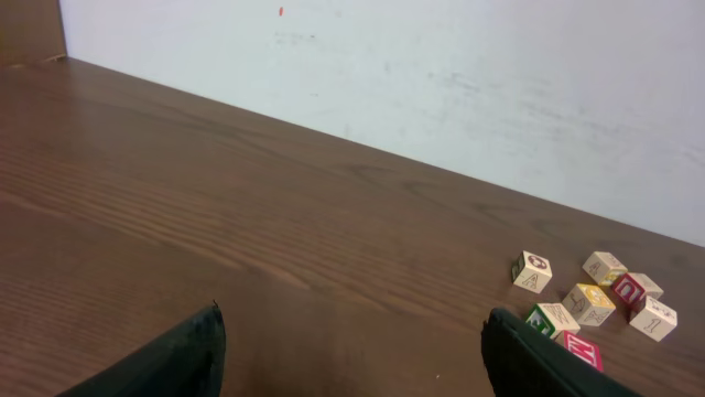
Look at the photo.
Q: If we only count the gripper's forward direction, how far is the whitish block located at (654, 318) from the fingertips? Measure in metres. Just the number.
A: 0.209
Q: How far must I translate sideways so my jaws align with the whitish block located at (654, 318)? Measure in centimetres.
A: right 31.5
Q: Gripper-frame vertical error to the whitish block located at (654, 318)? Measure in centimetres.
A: down 20.4
